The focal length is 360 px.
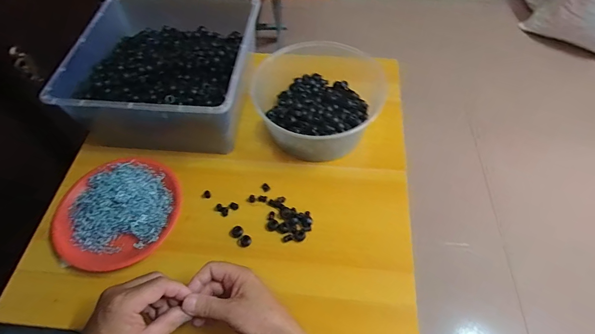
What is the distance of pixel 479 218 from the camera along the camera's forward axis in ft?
3.649

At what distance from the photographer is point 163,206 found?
0.581 meters

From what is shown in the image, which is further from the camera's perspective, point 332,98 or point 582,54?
point 582,54

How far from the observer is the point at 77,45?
640 mm

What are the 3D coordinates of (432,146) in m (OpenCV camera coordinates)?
(0.453, -0.070, 1.209)

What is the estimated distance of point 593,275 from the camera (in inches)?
35.10

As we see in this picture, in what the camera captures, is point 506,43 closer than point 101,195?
No

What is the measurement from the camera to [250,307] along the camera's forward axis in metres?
0.418

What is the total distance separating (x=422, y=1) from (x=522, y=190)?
1.102 meters

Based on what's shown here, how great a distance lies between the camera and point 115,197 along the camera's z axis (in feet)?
1.858

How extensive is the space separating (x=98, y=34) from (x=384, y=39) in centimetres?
148.2

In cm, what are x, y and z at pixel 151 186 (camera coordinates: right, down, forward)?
(-24.2, 3.2, 60.0)

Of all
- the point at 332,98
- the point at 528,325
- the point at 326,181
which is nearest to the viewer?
the point at 326,181

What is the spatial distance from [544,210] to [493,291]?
27.0cm

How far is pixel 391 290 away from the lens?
51.9cm

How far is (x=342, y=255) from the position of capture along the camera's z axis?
546 mm

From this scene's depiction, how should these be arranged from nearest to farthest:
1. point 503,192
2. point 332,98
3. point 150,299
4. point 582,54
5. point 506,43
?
1. point 150,299
2. point 332,98
3. point 503,192
4. point 582,54
5. point 506,43

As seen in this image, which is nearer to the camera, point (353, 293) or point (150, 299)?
point (150, 299)

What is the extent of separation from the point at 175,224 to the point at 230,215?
85mm

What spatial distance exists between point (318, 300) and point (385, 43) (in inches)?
64.06

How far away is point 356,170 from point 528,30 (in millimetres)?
1415

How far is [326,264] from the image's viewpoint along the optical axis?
541mm

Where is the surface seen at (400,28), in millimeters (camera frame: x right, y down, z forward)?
(518, -695, 1809)
